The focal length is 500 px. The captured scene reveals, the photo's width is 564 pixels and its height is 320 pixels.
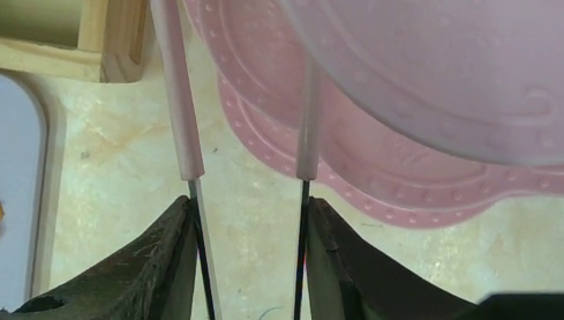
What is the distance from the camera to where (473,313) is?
0.132ft

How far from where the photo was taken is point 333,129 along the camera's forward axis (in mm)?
288

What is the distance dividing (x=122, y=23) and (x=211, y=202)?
0.119 metres

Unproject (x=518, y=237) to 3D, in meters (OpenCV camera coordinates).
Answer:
(0.137, 0.044, 0.293)

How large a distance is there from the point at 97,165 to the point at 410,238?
7.91 inches

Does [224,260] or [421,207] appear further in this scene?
[224,260]

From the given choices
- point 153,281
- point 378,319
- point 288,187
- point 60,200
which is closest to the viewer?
point 378,319

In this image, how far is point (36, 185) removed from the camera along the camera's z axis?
1.052 ft

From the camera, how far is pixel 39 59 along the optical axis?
25.8cm

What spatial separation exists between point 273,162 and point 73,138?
136 mm

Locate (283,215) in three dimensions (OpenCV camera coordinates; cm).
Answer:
(0.1, 3.4, 30.9)

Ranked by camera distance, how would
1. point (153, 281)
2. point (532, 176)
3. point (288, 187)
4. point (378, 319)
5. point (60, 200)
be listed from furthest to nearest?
point (60, 200) > point (288, 187) > point (532, 176) > point (153, 281) > point (378, 319)

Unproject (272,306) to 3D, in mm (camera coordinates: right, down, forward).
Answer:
(-6, 92, 320)

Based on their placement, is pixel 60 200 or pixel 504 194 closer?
pixel 504 194

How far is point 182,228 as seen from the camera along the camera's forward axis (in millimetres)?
114

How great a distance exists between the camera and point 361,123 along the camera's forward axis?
287 mm

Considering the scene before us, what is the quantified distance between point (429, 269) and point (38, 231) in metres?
0.254

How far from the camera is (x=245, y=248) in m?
0.316

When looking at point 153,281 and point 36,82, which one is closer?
point 153,281

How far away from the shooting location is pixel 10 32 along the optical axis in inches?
12.07

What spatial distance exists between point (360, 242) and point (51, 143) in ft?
0.896

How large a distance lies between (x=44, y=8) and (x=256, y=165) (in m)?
0.164

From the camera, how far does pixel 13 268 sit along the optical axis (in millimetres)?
338
